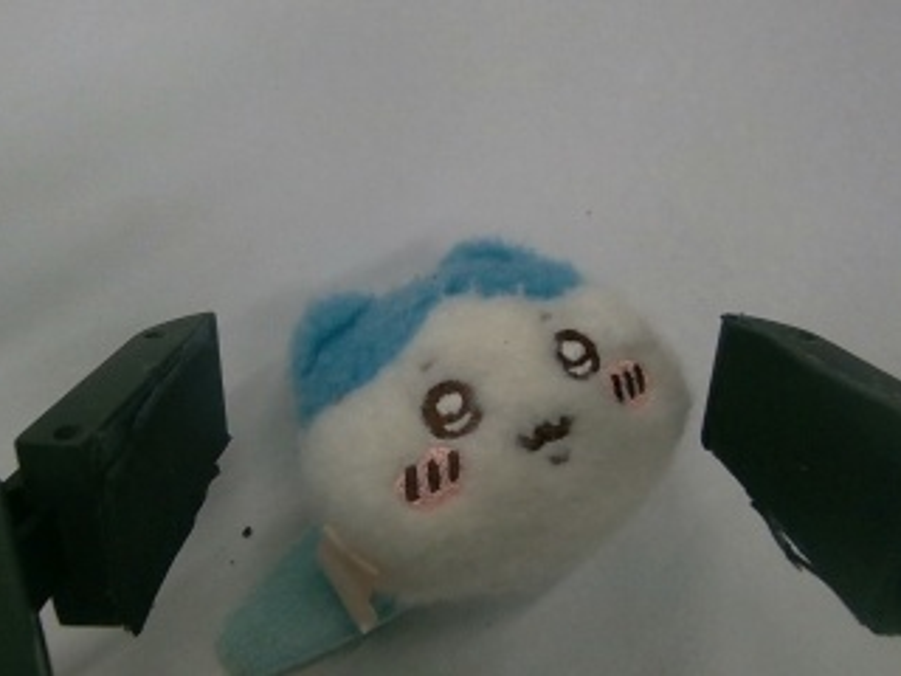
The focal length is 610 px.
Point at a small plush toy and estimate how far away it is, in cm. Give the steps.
Location: (491, 395)
Edge pixels: (378, 296), (477, 595)
Apparent size = √((477 − 378)² + (595 − 296)²) = 315 px
Real size ≈ 4.8 cm
Distance = focal length × real size ÷ apparent size = 610 × 4.8 ÷ 315 = 9.3 cm
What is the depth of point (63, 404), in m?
0.068
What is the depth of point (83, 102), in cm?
12.7
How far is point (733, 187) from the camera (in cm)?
14.1
